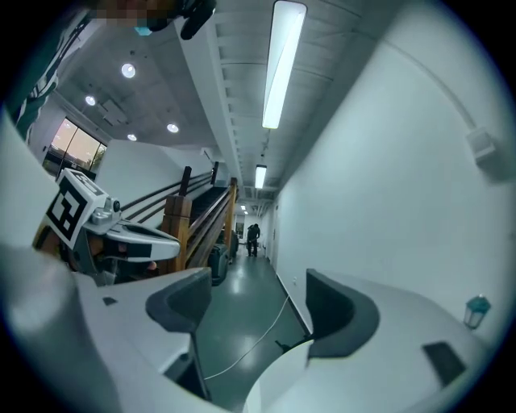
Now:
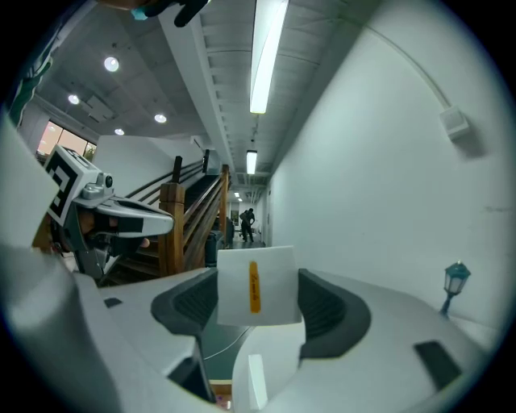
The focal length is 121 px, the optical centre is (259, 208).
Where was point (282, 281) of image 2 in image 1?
moved
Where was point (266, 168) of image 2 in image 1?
[274, 183]
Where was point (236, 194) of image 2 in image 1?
[242, 207]
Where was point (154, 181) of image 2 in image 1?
[161, 189]
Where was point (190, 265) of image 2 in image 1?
hidden
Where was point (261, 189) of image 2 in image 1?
[268, 204]
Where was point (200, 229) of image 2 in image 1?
[204, 242]
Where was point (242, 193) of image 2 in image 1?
[248, 207]
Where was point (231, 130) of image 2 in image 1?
[242, 144]
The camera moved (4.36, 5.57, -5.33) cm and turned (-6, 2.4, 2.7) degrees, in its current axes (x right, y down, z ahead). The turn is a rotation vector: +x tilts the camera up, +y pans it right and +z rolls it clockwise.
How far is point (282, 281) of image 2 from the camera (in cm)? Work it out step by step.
Same point in image 1: it moved, so can't triangulate
Depth ≈ 8.5 cm
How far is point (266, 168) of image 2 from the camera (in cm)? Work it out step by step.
Same point in image 1: (274, 183)
Lens distortion: small
Corrected for the turn = (274, 183) rotated by (6, -2.4, -2.7) degrees = (268, 169)
Disparity in x = 268 − 266 = 2 px, too small to triangulate
Depth ≈ 351.7 cm
